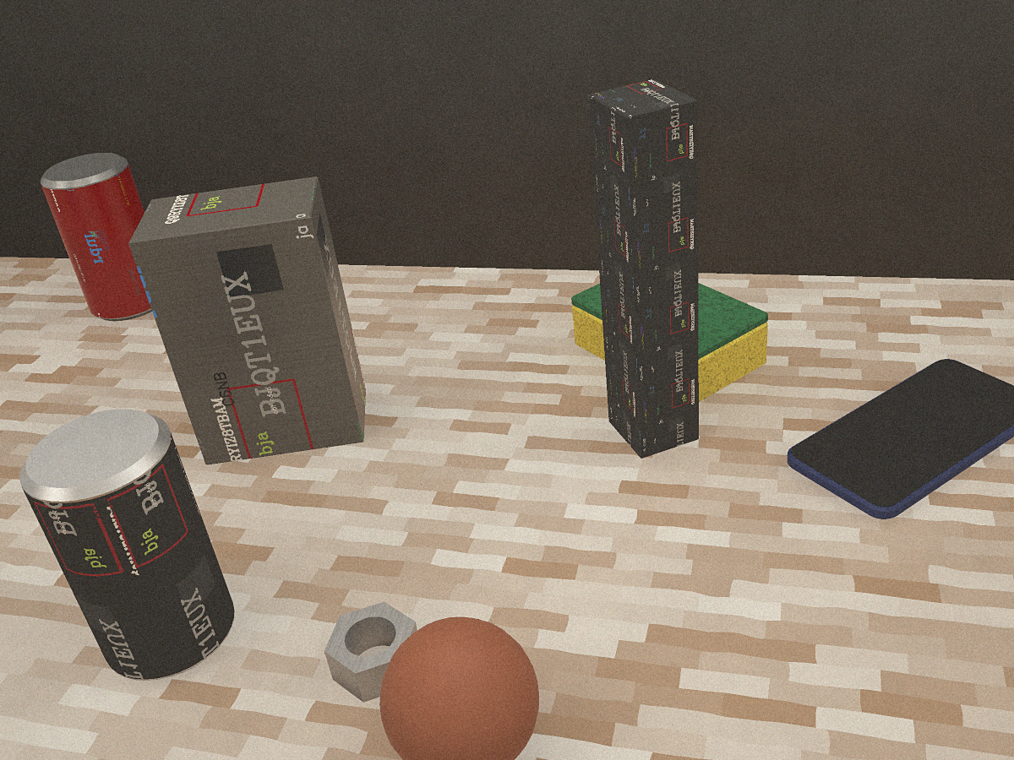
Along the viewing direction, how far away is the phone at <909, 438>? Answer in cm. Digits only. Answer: 56.7
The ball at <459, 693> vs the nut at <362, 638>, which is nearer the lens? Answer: ball
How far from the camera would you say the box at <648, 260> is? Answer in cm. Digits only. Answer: 52.2
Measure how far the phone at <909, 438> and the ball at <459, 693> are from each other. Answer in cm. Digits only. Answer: 31.9
